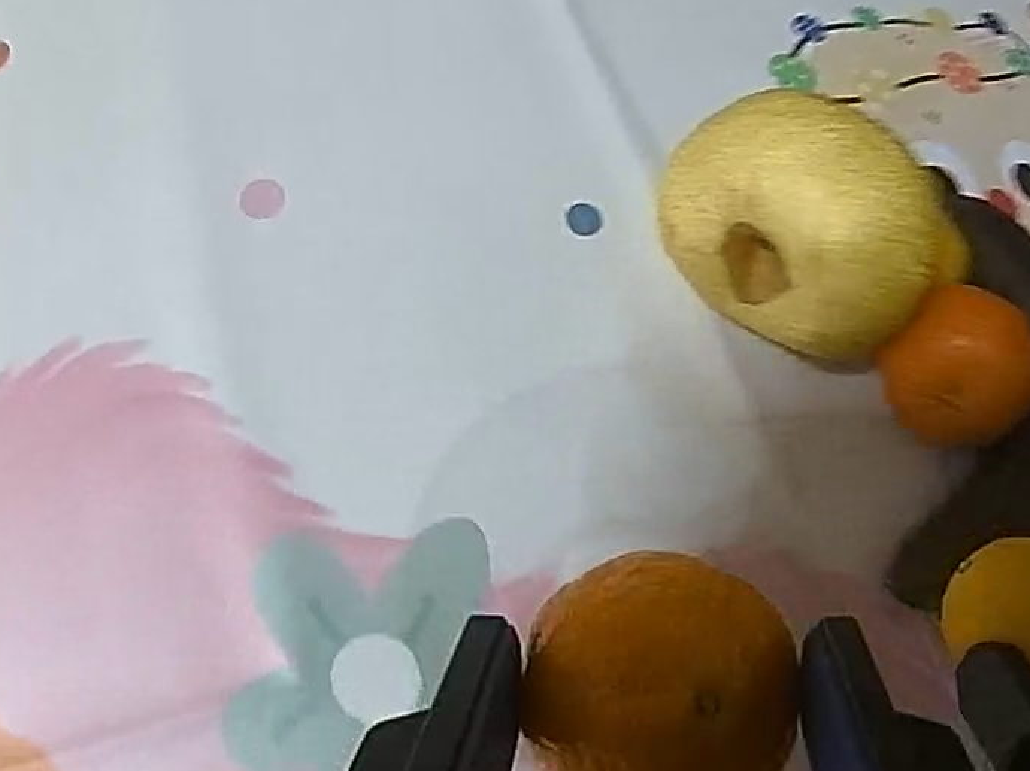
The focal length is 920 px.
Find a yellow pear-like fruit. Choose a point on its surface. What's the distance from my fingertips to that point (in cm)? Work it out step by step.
Where the fingertips would meet: at (646, 654), depth ~ 13.1 cm
Yellow pear-like fruit: at (805, 225), depth ~ 20.4 cm
Ahead = object depth - fingertip depth = 20.4 - 13.1 = 7.3 cm
Right of the fingertips ~ 3.6 cm
Down from the fingertips ~ -7.8 cm
Straight-line distance = sqrt(ahead**2 + right**2 + down**2) = sqrt(7.3**2 + 3.6**2 + (-7.8)**2) = 11.3 cm
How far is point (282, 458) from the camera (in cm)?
21.3
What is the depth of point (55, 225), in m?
0.212
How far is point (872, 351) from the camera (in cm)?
23.5
